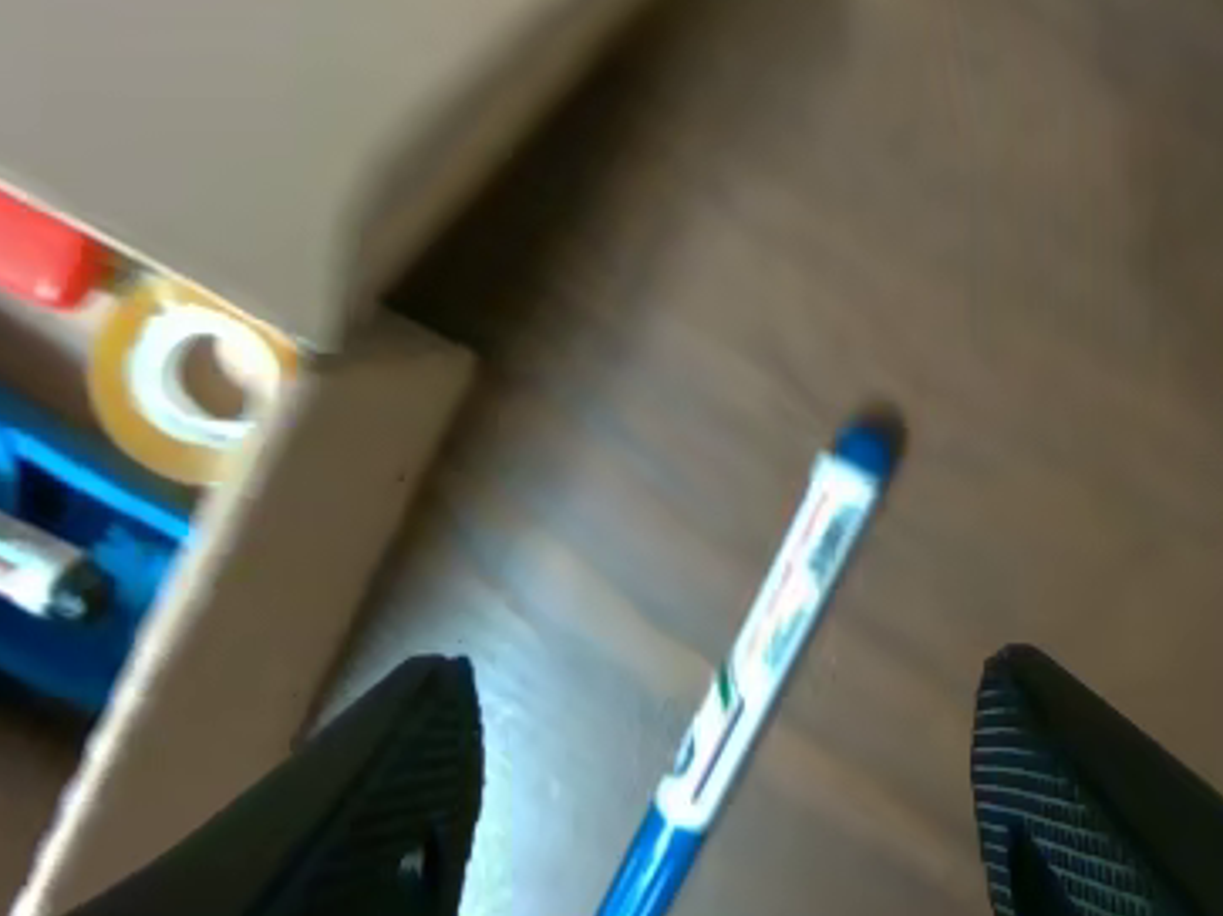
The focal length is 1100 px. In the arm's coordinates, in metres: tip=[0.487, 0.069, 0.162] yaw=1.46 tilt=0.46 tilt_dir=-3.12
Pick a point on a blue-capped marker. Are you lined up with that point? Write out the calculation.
Blue-capped marker: at (850, 473)
Going straight down, the gripper lands at: (767, 493)
Gap right in the picture: about 0.019 m
Gap up in the picture: about 0.006 m
Picture right, in the arm's axes = (cos(yaw), sin(yaw)) = (cos(1.46), sin(1.46)) = (0.111, 0.994)
Picture up, in the arm's axes = (-sin(yaw), cos(yaw)) = (-0.994, 0.111)
Move = gap right * picture right + gap up * picture up = 0.019 * (0.111, 0.994) + 0.006 * (-0.994, 0.111) = (-0.004, 0.020) m
Goal = tip + move = (0.487, 0.069) + (-0.004, 0.020) = (0.483, 0.089) m
Length of the move = sqrt((-0.004)^2 + 0.020^2) = 0.02040 m
Lined up (within 0.02 m)? 0.02040 >= 0.02, so no
